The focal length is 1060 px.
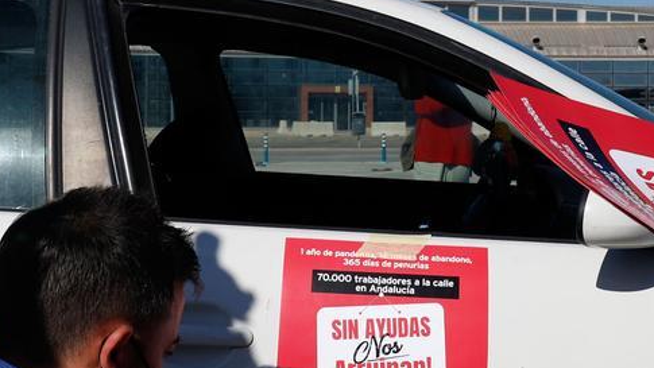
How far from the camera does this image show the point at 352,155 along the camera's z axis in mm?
3010

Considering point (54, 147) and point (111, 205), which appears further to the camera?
point (54, 147)

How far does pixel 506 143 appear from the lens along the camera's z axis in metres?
2.49

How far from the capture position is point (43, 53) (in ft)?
6.93

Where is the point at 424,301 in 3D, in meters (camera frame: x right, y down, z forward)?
(0.17, 0.20, 1.84)

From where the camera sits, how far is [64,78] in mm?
2061

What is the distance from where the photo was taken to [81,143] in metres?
2.00

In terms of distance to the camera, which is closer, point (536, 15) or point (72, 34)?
point (72, 34)

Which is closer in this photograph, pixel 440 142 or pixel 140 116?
pixel 140 116

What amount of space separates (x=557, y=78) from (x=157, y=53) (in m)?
1.30

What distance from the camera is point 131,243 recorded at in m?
1.44

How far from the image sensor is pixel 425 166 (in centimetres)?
286

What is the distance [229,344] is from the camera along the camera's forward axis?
1.83 m

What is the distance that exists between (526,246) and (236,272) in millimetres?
518

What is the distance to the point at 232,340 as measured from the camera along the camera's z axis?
183 cm

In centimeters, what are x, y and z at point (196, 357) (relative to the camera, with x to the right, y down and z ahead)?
(-22, 29, 184)

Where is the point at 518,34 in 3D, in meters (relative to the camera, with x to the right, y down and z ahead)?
(8.35, -6.52, 45.58)

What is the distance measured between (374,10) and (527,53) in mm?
333

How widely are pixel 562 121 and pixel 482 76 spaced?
67 centimetres

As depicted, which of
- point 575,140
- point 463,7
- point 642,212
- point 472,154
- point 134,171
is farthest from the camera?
point 463,7

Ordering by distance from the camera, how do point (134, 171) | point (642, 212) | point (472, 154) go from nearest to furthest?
point (642, 212), point (134, 171), point (472, 154)

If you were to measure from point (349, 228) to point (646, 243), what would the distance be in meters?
0.54

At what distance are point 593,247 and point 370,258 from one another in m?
0.40
